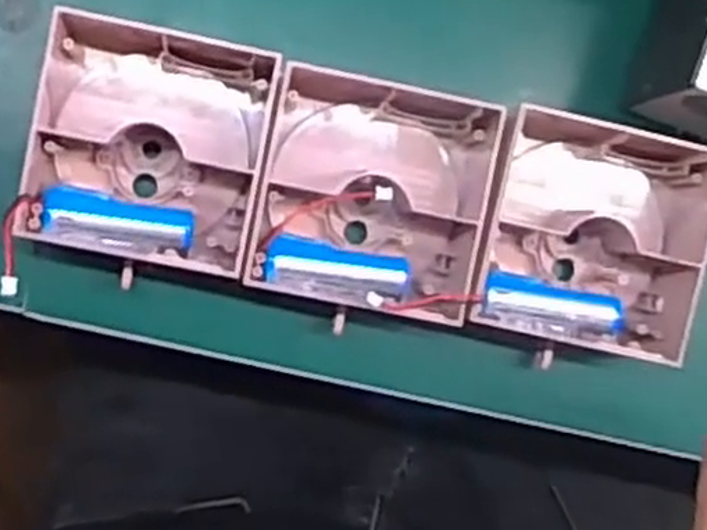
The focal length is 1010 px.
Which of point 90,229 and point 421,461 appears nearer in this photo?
point 90,229

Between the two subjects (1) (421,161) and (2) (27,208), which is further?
(1) (421,161)

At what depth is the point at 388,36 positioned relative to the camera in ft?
1.652

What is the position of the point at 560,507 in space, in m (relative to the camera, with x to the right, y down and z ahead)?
(0.135, 0.158, 0.668)

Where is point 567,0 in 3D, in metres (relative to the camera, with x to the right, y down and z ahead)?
(0.104, -0.129, 0.503)

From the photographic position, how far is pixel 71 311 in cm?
48.2

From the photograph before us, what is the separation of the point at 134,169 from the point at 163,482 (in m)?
0.227

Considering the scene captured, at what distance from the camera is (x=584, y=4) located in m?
0.505

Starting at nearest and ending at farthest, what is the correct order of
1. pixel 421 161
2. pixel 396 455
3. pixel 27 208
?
pixel 27 208 → pixel 421 161 → pixel 396 455

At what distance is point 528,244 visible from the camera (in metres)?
0.493

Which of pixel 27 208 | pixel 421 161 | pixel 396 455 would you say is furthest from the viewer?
pixel 396 455

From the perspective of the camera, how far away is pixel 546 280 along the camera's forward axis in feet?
1.615

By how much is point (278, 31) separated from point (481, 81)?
0.339ft

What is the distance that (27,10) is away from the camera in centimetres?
47.2

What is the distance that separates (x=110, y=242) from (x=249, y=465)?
9.10 inches

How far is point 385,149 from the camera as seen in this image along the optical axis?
48.5 centimetres

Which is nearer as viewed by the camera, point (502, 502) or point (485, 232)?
point (485, 232)

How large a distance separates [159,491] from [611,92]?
13.59 inches

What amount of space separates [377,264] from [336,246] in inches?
0.94

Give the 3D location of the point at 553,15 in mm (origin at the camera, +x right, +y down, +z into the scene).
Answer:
(97, -122, 503)

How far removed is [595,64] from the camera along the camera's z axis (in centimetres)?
51.1

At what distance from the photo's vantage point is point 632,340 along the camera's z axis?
0.485 meters

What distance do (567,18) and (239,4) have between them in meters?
0.160
